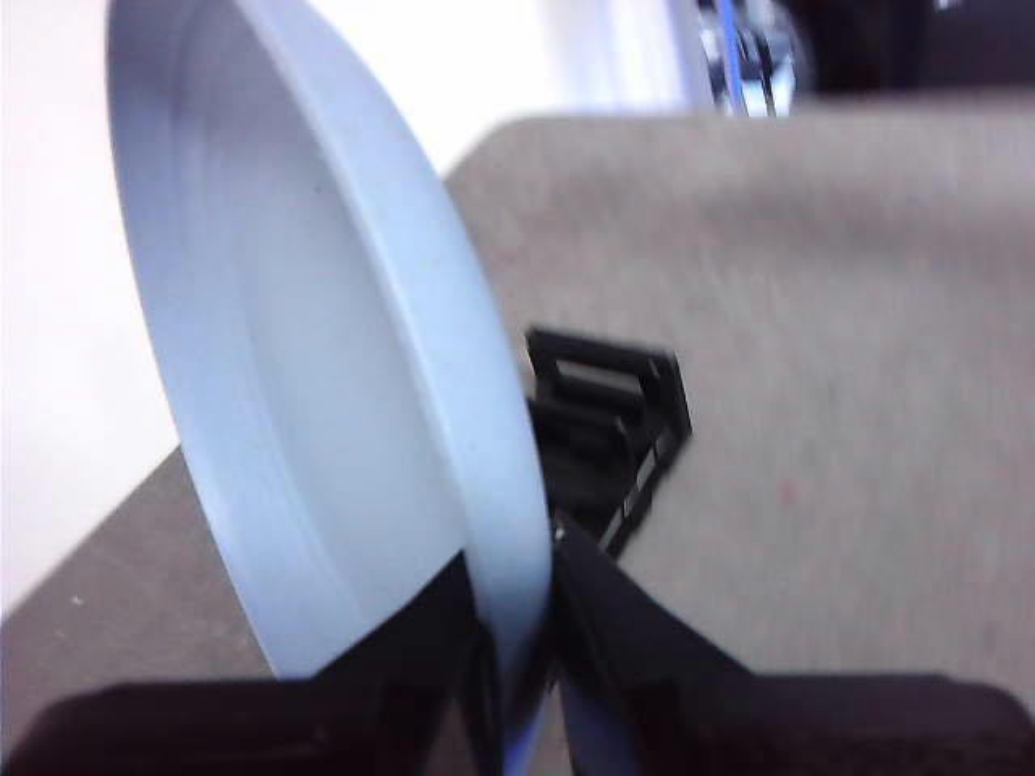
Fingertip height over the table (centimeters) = 31.0
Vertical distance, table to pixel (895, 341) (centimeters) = 0.0
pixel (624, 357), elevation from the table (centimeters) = 7.5
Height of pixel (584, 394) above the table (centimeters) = 4.2
